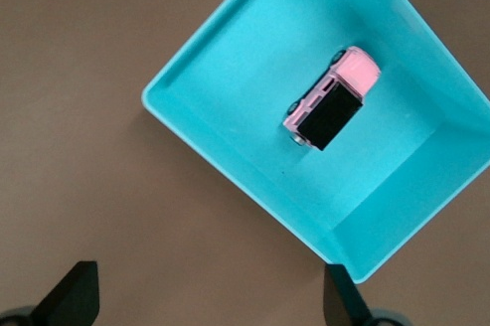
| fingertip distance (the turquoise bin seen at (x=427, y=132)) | 0.433 m. |
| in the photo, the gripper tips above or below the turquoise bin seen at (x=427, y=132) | Below. |
